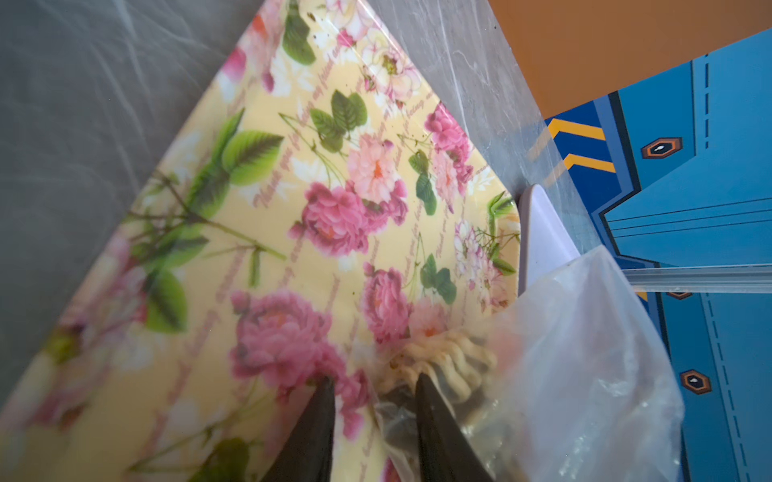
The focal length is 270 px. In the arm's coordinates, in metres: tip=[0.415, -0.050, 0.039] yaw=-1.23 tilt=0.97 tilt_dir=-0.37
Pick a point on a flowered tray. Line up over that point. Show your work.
Flowered tray: pixel (320, 228)
Where the gripper would land: (347, 379)
Gap right in the image: about -0.014 m
Gap up in the image: about 0.055 m
Image right, in the arm's axes = (cos(yaw), sin(yaw)) = (cos(-1.23), sin(-1.23)) = (0.334, -0.942)
Image up, in the arm's axes = (-sin(yaw), cos(yaw)) = (0.942, 0.334)
Move = gap right * image right + gap up * image up = -0.014 * (0.334, -0.942) + 0.055 * (0.942, 0.334) = (0.047, 0.032) m
Goal = tip + move = (0.415, -0.050) + (0.047, 0.032) = (0.462, -0.018) m
Length of the move = sqrt(0.047^2 + 0.032^2) = 0.057 m
Already lined up (within 0.02 m)? 0.057 >= 0.02, so no
